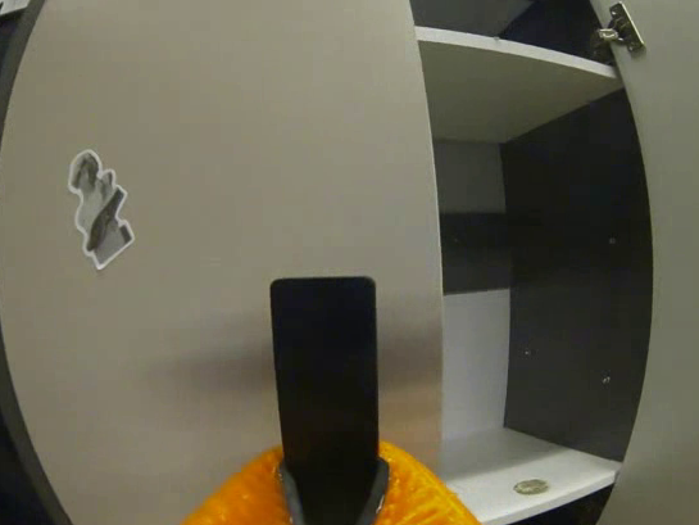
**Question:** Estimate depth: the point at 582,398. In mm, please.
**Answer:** 384 millimetres

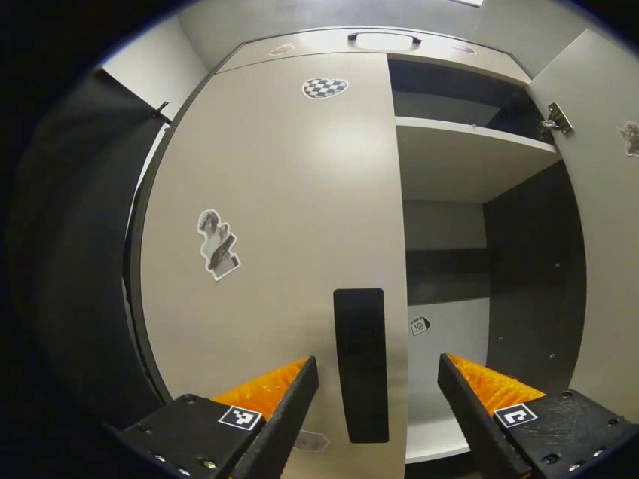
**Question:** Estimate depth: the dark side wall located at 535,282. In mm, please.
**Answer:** 255 millimetres

